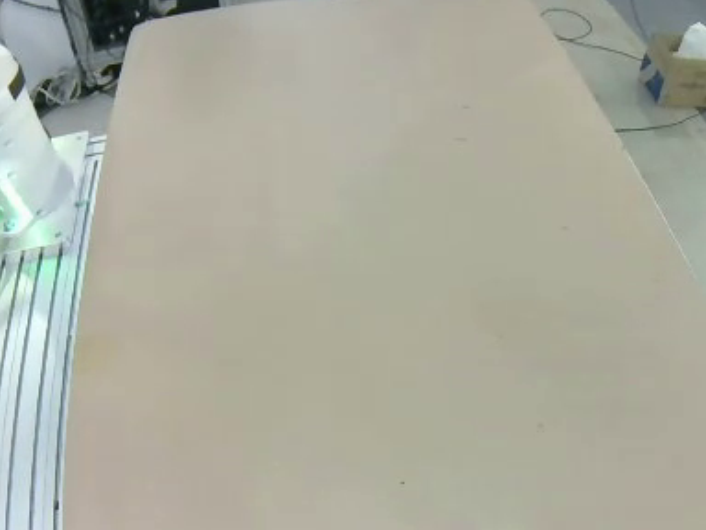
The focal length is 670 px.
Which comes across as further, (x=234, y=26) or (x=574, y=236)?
(x=234, y=26)

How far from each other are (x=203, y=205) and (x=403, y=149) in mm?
227

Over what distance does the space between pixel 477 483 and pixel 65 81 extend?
2386mm

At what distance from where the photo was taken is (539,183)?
0.70 m

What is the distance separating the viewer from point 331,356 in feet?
1.85

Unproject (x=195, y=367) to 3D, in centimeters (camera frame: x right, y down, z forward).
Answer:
(-13.8, 8.7, 56.2)

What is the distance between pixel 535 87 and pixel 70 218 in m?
0.65

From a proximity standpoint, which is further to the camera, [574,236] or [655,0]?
[655,0]

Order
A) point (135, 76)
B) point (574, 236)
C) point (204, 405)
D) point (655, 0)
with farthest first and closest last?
1. point (655, 0)
2. point (135, 76)
3. point (574, 236)
4. point (204, 405)

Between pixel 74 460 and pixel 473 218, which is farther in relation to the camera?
pixel 473 218

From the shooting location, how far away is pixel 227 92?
0.82 metres

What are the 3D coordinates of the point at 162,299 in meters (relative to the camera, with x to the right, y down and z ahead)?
(-0.181, 0.030, 0.611)

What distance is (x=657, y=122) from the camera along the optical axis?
2241 millimetres

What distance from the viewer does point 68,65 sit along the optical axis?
237.7 centimetres

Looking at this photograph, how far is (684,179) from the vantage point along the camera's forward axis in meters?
2.04

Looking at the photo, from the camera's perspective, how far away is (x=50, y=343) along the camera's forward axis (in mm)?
754

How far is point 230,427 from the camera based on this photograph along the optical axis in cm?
52.3

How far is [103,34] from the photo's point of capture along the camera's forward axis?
95.41 inches

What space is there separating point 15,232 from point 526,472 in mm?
746

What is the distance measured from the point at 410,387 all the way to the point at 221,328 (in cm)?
17.9

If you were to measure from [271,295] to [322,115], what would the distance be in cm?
26.8

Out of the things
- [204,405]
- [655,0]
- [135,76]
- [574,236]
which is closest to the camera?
[204,405]

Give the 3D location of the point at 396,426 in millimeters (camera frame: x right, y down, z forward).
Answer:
(34, 129, 519)
